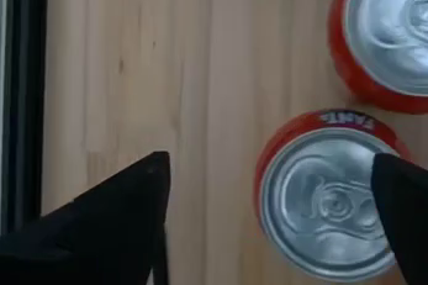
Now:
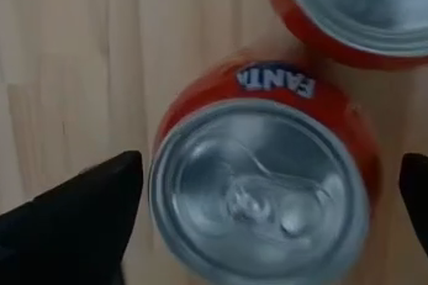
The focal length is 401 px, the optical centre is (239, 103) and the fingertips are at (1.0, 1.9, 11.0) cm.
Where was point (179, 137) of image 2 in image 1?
[283, 157]
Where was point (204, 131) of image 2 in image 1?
[301, 153]
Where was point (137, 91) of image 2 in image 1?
[201, 160]
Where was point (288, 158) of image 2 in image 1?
[359, 167]
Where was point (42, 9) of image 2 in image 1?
[127, 91]
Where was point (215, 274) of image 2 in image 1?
[303, 266]
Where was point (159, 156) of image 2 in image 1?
[268, 170]
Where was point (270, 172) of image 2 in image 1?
[346, 177]
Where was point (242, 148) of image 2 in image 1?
[328, 163]
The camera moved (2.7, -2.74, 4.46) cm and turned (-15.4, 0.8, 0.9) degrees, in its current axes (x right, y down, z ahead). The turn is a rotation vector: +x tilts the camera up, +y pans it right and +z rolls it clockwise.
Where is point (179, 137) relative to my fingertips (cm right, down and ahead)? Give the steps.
Same point in image 1: (283, 157)
Lens distortion: small
With the camera's turn undone = (283, 157) rotated by (15.4, -0.8, -0.9) degrees = (277, 48)
Disparity in x = 277 - 179 = 98 px
Pixels from centre = 277 - 239 = 38 px
Depth = (focal length * move right - pixels from centre * move ahead) / disparity = (401 * 2.7 - 38 * 4.46) / 98 = (1082.7 - 169.48) / 98 = 913.22 / 98 = 9.3 cm
Right of the camera = (x - centre x) * depth / focal length = (179 - 239) * 9.3 / 401 = -1.4 cm
Down from the camera = (y - centre y) * depth / focal length = (137 - 103) * 9.3 / 401 = 0.8 cm
Offset = (right, down, depth) - fingertips = (-1.4, 0.8, 9.3) - (1.0, 1.9, 11.0) = (-2.4, -1.1, -1.7) cm
Would the fingertips close on that exact spot? maybe
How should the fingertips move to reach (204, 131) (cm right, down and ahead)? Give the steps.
Same point in image 1: (301, 153)
Lens distortion: small
With the camera's turn undone = (301, 153) rotated by (15.4, -0.8, -0.9) degrees = (295, 44)
Disparity in x = 295 - 204 = 91 px
Pixels from centre = 295 - 239 = 56 px
Depth = (focal length * move right - pixels from centre * move ahead) / disparity = (401 * 2.7 - 56 * 4.46) / 91 = (1082.7 - 249.76) / 91 = 832.94 / 91 = 9.2 cm
Right of the camera = (x - centre x) * depth / focal length = (204 - 239) * 9.2 / 401 = -0.8 cm
Down from the camera = (y - centre y) * depth / focal length = (131 - 103) * 9.2 / 401 = 0.6 cm
Offset = (right, down, depth) - fingertips = (-0.8, 0.6, 9.2) - (1.0, 1.9, 11.0) = (-1.8, -1.3, -1.8) cm
Would the fingertips close on that exact spot? no
